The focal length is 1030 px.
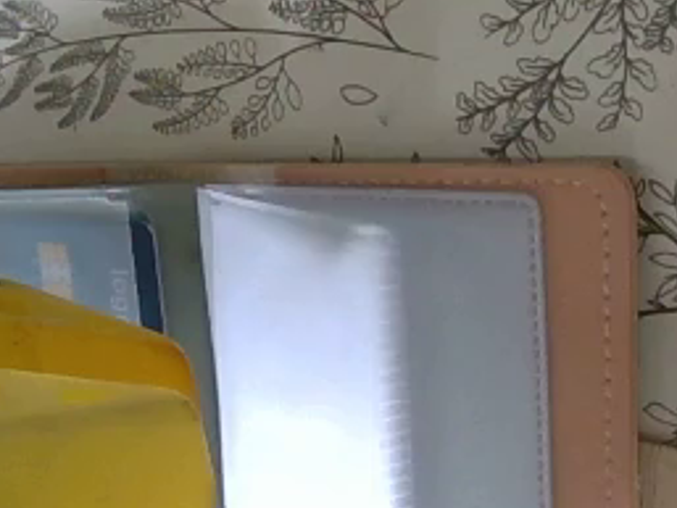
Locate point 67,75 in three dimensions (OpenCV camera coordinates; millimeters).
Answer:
(-53, -35, 200)

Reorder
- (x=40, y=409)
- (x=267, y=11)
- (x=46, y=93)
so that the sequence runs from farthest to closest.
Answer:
(x=46, y=93) > (x=267, y=11) > (x=40, y=409)

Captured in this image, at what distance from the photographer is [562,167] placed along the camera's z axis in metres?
0.144

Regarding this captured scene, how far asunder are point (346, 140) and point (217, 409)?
0.053 meters

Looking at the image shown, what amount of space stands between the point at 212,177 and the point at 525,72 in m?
0.060

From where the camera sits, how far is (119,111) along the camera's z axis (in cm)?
19.4

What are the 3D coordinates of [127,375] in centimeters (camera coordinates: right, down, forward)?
(-2.8, 1.6, 13.7)

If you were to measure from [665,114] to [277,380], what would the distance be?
74 millimetres

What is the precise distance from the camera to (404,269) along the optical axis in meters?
0.154

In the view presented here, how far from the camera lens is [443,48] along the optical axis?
155 mm

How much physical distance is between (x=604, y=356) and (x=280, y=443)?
0.192 feet

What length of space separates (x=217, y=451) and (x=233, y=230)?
0.042m

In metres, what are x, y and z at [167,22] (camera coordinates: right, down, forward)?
(-0.031, -0.041, 0.183)

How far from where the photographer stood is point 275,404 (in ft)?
0.565

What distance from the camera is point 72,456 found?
100 millimetres

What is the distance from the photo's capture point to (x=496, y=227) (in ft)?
0.477

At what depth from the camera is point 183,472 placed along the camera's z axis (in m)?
0.113

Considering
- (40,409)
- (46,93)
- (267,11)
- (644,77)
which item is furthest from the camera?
(46,93)

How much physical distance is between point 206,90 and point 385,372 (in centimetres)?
6.0

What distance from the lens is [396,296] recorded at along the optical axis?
0.156m

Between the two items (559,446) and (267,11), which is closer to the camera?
(559,446)

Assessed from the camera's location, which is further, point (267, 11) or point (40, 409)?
point (267, 11)
